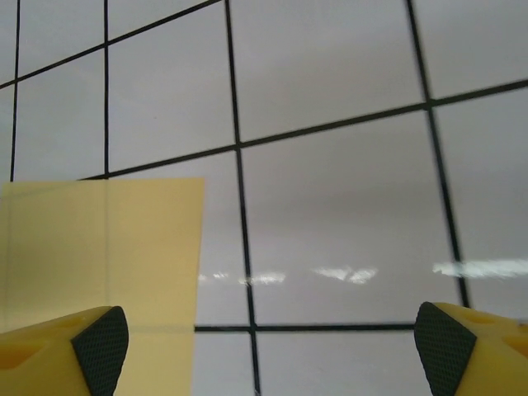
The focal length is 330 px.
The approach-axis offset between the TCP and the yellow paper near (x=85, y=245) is 4.5 in.
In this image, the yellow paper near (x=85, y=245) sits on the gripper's left.
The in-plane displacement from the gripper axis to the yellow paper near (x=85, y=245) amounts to 4.9 in to the left and 2.1 in down.
